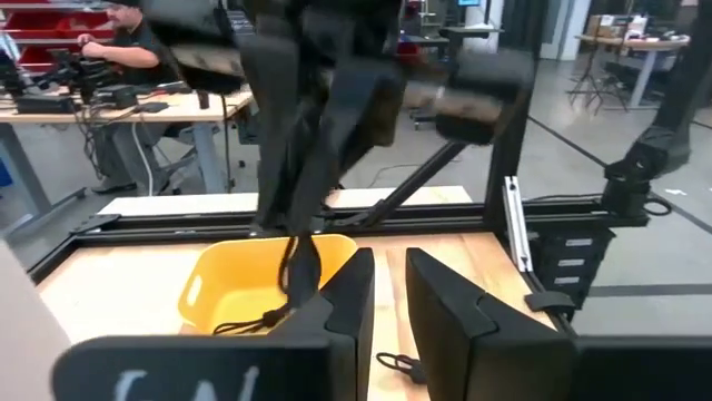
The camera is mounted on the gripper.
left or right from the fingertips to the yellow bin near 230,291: left
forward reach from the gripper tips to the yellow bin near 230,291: 13.2 inches
